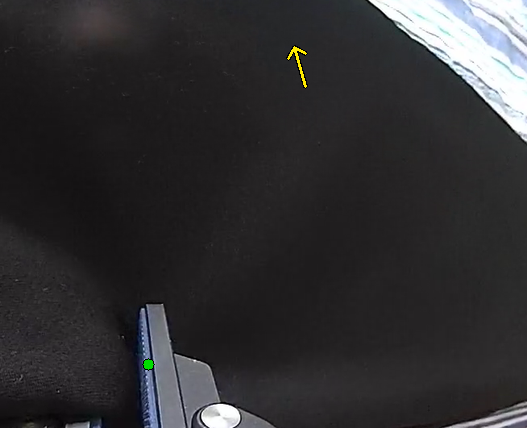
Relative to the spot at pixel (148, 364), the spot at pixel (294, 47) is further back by 9.4 cm.
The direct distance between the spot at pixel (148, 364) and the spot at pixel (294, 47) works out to 14.1 cm.
